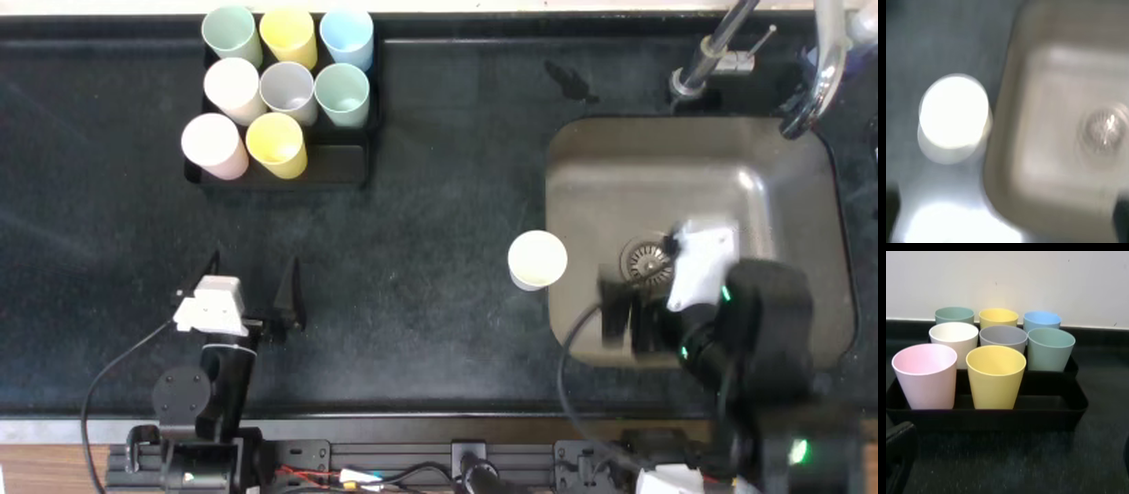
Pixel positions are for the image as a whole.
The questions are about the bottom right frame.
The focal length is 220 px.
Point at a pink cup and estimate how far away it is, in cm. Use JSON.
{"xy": [925, 375], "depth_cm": 23.4}
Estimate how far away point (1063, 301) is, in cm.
47.0
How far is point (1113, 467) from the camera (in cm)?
26.0
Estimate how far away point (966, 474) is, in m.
0.24
